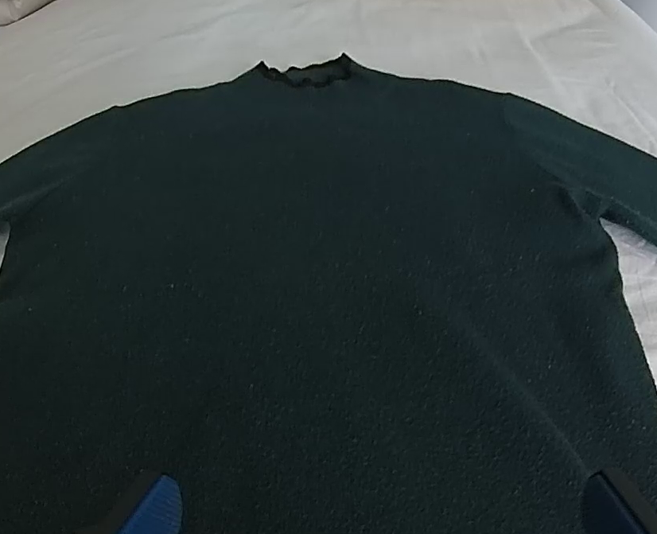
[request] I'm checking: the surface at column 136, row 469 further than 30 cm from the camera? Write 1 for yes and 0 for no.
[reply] 0
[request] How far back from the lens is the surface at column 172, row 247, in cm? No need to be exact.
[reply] 31
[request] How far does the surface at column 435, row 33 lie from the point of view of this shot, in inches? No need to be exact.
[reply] 22
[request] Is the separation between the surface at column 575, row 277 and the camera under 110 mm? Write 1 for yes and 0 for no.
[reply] 0
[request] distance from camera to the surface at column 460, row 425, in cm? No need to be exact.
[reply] 22
